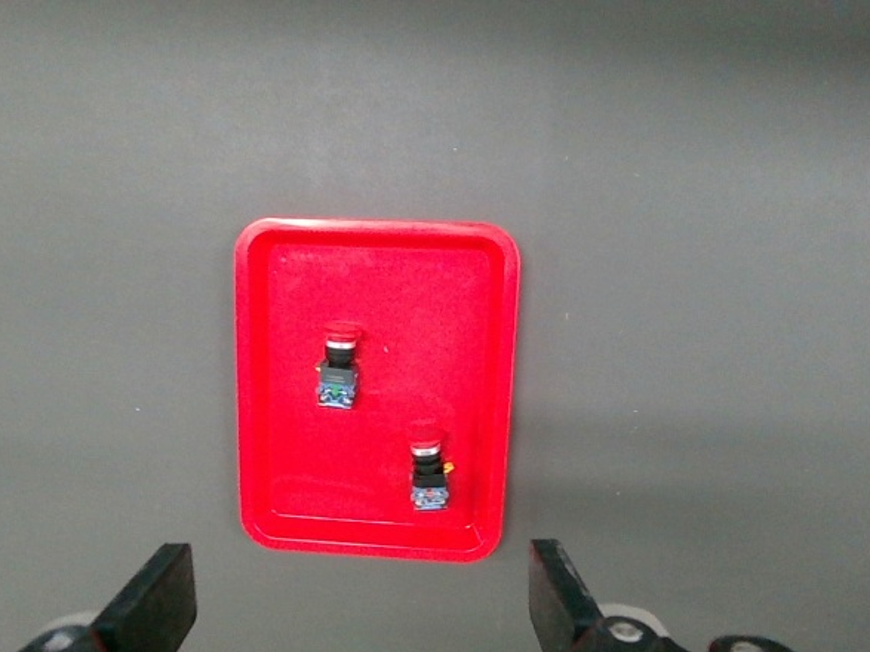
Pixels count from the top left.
Input: Can you tell me the distance from the gripper's fingers to the red tray at column 427, row 289, in m?
Output: 0.413
